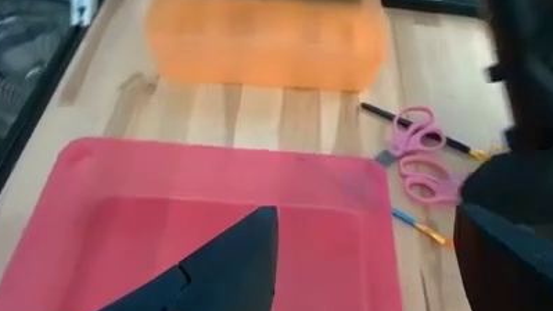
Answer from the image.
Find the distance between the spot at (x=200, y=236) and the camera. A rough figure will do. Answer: 39 centimetres
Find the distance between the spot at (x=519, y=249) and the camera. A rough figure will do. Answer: 8 centimetres
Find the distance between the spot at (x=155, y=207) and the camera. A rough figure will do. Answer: 41 centimetres
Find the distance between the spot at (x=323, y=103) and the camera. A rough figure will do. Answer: 50 centimetres
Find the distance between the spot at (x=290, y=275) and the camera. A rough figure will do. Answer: 37 centimetres
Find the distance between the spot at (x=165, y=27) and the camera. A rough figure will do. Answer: 47 centimetres
